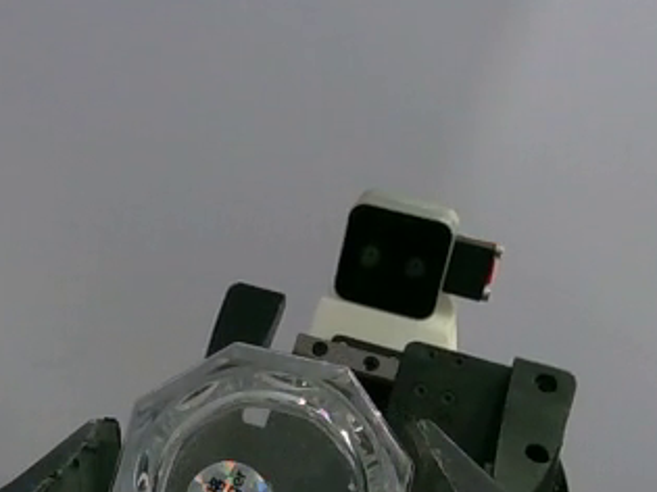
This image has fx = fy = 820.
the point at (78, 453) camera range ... 12.2 centimetres
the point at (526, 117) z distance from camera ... 81.6 centimetres
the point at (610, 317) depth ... 78.1 centimetres
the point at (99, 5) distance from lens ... 86.3 centimetres
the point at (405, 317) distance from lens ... 32.1 centimetres
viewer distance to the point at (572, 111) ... 81.4 centimetres
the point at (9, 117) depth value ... 85.2 centimetres
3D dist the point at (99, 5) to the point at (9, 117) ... 14.8 centimetres
